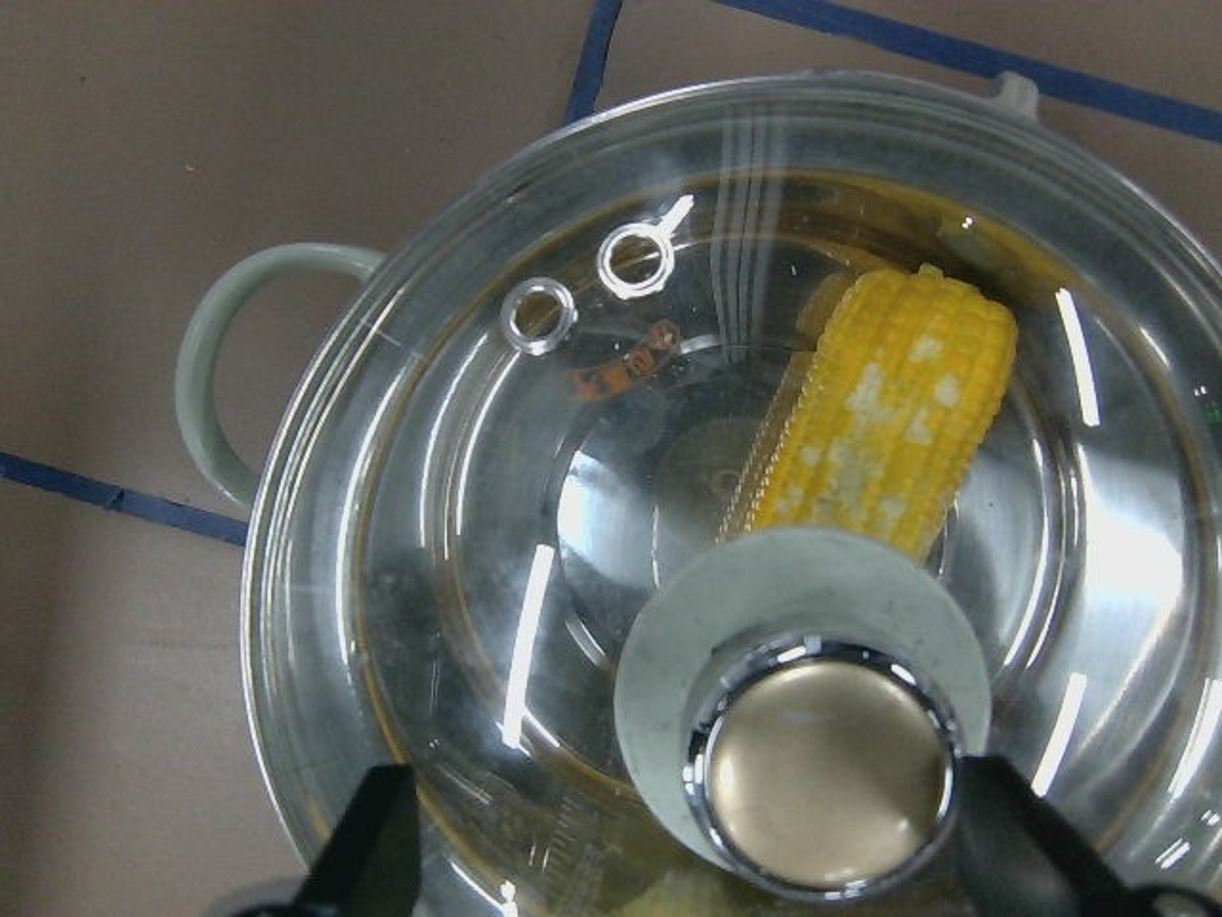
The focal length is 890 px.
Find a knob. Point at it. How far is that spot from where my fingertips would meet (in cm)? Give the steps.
Where the fingertips would meet: at (680, 778), depth: about 16.0 cm
Knob: at (820, 774), depth: about 14.0 cm
Forward = object depth - fingertip depth = 14.0 - 16.0 = -2.0 cm
Right of the fingertips: about 2.1 cm
Down from the fingertips: about -0.8 cm
Distance = sqrt(forward^2 + right^2 + down^2) = sqrt((-2.0)^2 + 2.1^2 + (-0.8)^2) = 3.0 cm
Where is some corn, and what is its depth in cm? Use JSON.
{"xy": [890, 409], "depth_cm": 22.8}
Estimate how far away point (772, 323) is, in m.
0.28
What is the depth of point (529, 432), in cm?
28.6
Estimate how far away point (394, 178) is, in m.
0.32
